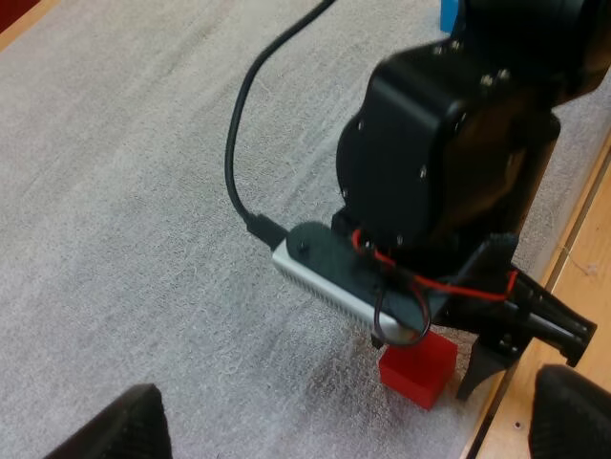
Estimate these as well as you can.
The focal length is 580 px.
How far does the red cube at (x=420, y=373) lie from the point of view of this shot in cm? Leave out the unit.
37.8
